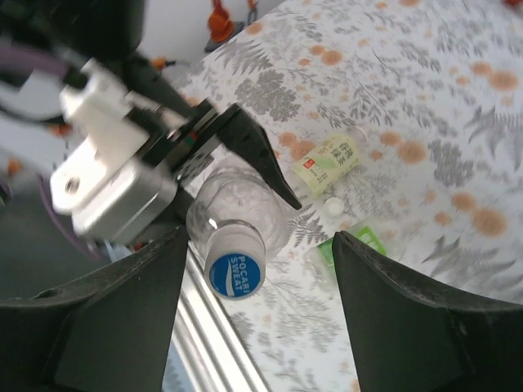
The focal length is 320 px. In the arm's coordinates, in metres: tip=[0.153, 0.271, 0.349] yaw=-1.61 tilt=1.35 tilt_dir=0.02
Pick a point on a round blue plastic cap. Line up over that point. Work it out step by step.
Round blue plastic cap: pixel (235, 272)
Spot straight below the gripper: (267, 245)
Error right in the image ≈ -0.013 m
Error up in the image ≈ -0.015 m
Image right, in the arm's axes = (cos(yaw), sin(yaw)) = (cos(-1.61), sin(-1.61)) = (-0.039, -0.999)
Image up, in the arm's axes = (-sin(yaw), cos(yaw)) = (0.999, -0.039)
Move = error right × image right + error up × image up = -0.013 × (-0.039, -0.999) + (-0.015) × (0.999, -0.039) = (-0.014, 0.014) m
New position = tip + move = (0.153, 0.271) + (-0.014, 0.014) = (0.139, 0.285) m
Length of the move = √((-0.014)² + 0.014²) = 0.01980 m
Already lined up (within 0.02 m)? 0.01980 < 0.02, so yes
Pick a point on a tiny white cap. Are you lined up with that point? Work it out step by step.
Tiny white cap: pixel (333, 205)
Spot straight below the gripper: (267, 245)
Error right in the image ≈ 0.025 m
Error up in the image ≈ 0.165 m
Image right, in the arm's axes = (cos(yaw), sin(yaw)) = (cos(-1.61), sin(-1.61)) = (-0.039, -0.999)
Image up, in the arm's axes = (-sin(yaw), cos(yaw)) = (0.999, -0.039)
Move = error right × image right + error up × image up = 0.025 × (-0.039, -0.999) + 0.165 × (0.999, -0.039) = (0.164, -0.031) m
New position = tip + move = (0.153, 0.271) + (0.164, -0.031) = (0.317, 0.240) m
Length of the move = √(0.164² + (-0.031)²) = 0.167 m
Lined up (within 0.02 m)? 0.167 ≥ 0.02, so no
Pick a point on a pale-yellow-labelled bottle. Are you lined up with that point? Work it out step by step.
Pale-yellow-labelled bottle: pixel (331, 159)
Spot straight below the gripper: (267, 245)
Error right in the image ≈ 0.030 m
Error up in the image ≈ 0.215 m
Image right, in the arm's axes = (cos(yaw), sin(yaw)) = (cos(-1.61), sin(-1.61)) = (-0.039, -0.999)
Image up, in the arm's axes = (-sin(yaw), cos(yaw)) = (0.999, -0.039)
Move = error right × image right + error up × image up = 0.030 × (-0.039, -0.999) + 0.215 × (0.999, -0.039) = (0.214, -0.038) m
New position = tip + move = (0.153, 0.271) + (0.214, -0.038) = (0.367, 0.233) m
Length of the move = √(0.214² + (-0.038)²) = 0.217 m
Lined up (within 0.02 m)? 0.217 ≥ 0.02, so no
